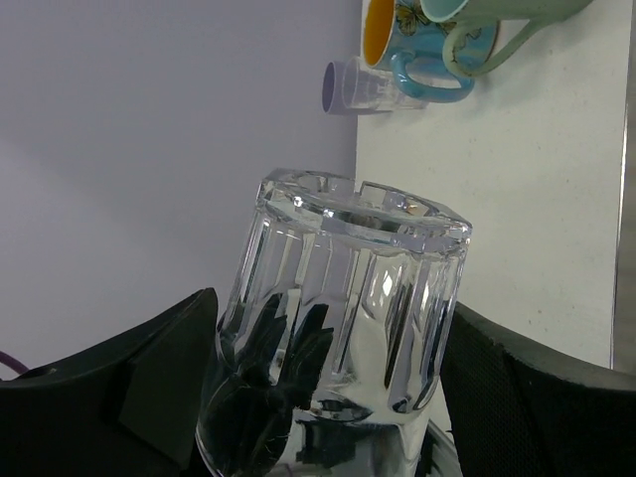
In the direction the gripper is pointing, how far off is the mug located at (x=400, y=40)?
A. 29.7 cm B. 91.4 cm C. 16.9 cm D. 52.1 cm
A.
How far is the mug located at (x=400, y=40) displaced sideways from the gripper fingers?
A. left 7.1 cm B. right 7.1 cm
B.
